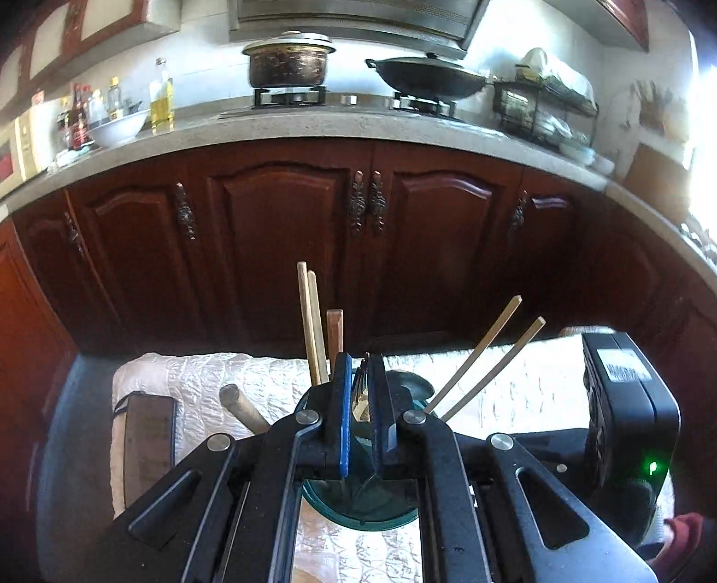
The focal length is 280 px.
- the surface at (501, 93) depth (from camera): 88.1 cm
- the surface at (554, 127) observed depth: 80.4 cm
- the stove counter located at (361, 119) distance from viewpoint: 47.5 cm
